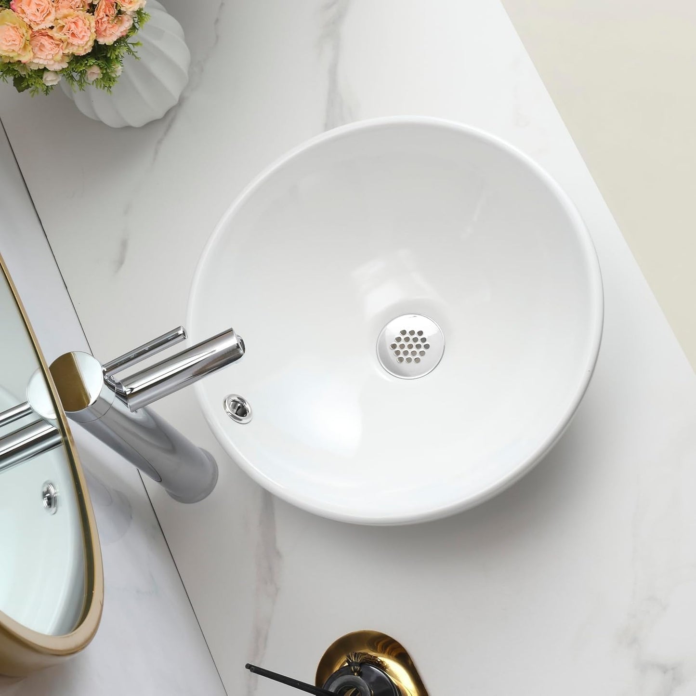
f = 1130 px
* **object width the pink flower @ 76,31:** 0.04 m.
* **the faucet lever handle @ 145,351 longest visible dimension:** 0.07 m.
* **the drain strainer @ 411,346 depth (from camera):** 1.13 m.
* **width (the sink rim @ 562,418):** 0.38 m.
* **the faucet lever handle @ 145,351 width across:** 0.01 m.
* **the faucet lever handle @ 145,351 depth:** 0.92 m.
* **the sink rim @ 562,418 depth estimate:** 0.98 m.
